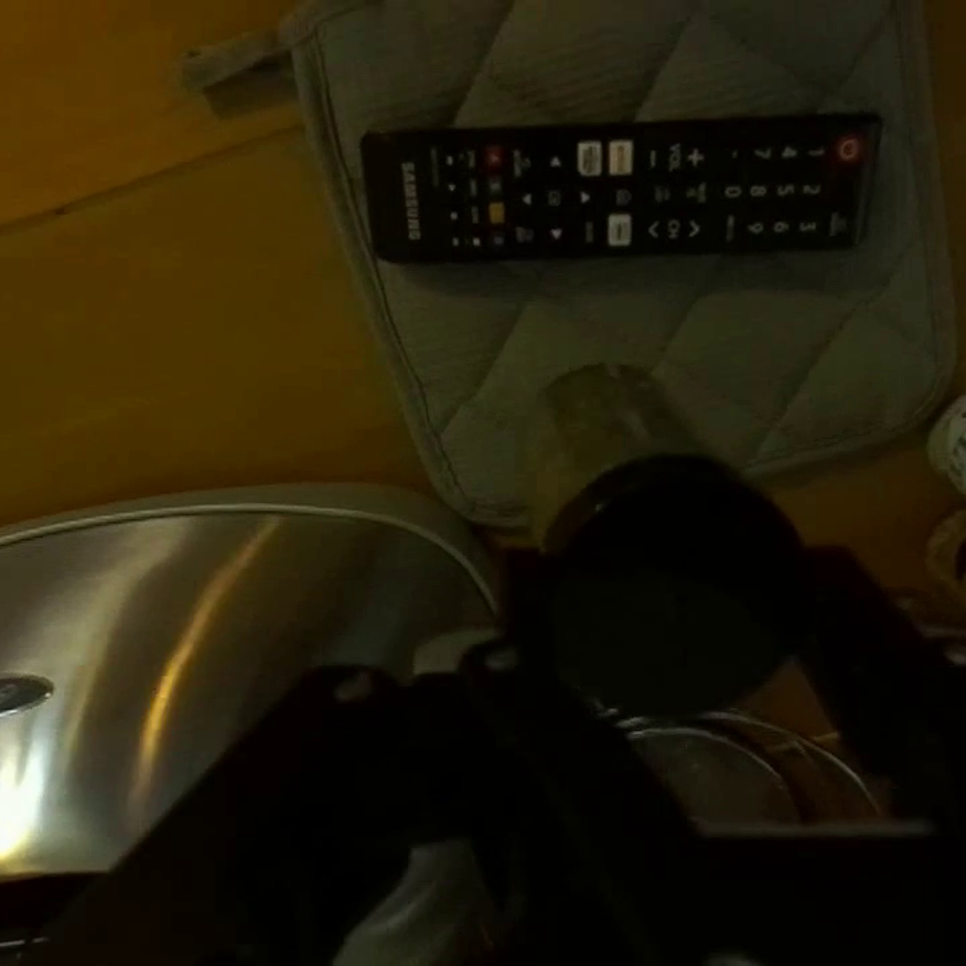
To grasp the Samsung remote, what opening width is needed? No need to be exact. I'd say 4 centimeters.
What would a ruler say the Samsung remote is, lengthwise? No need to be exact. That's around 17 centimeters.
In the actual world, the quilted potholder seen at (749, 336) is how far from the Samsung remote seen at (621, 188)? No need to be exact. 8 centimeters or so.
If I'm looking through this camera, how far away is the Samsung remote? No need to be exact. About 33 centimeters from the camera.
